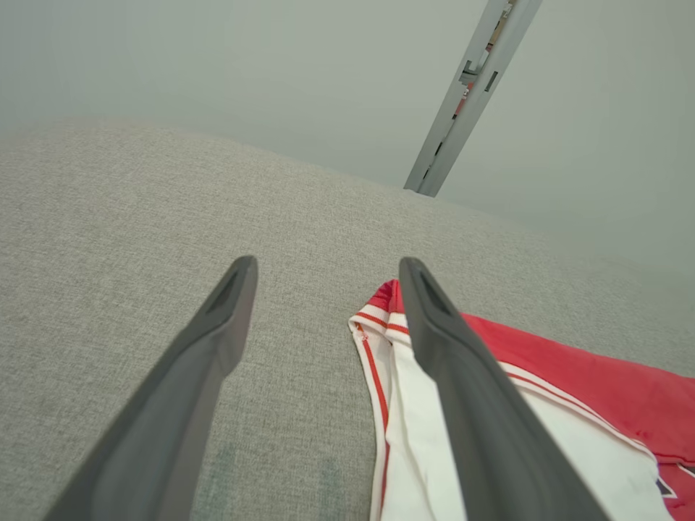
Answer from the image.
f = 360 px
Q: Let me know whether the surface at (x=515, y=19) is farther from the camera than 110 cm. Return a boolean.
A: False
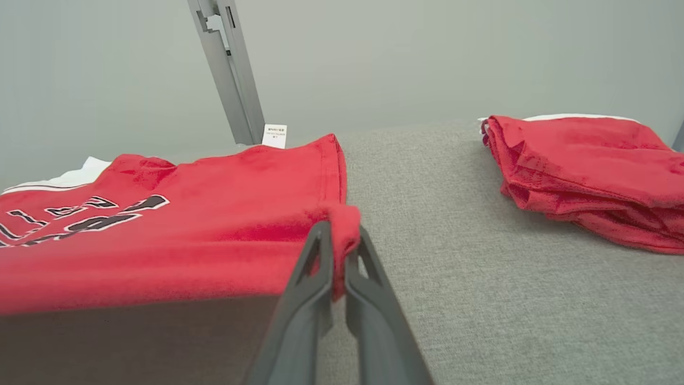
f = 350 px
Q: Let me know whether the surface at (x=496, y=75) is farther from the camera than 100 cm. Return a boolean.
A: False
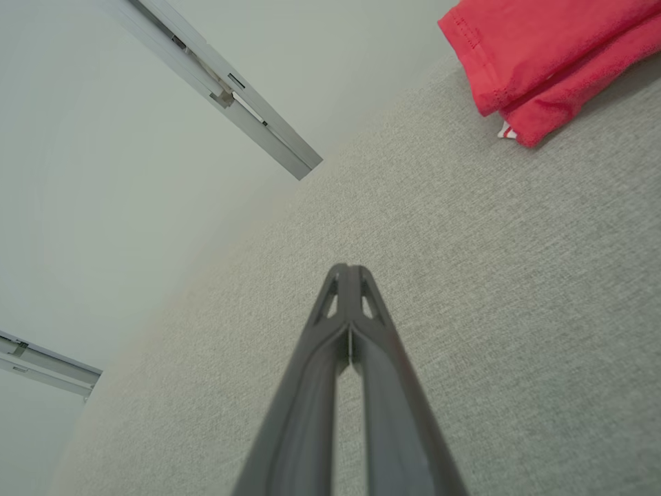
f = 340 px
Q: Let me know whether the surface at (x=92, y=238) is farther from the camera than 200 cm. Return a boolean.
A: False
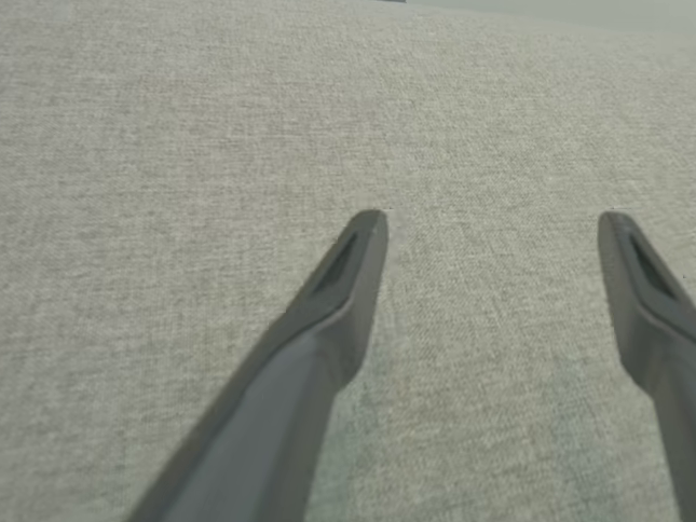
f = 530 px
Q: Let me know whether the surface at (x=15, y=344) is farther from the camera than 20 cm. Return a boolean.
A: False
